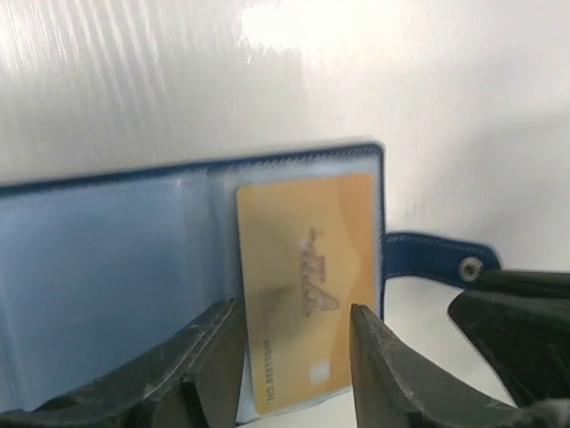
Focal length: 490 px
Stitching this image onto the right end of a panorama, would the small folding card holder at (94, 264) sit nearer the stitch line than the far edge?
yes

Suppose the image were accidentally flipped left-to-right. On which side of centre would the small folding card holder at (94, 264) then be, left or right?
right

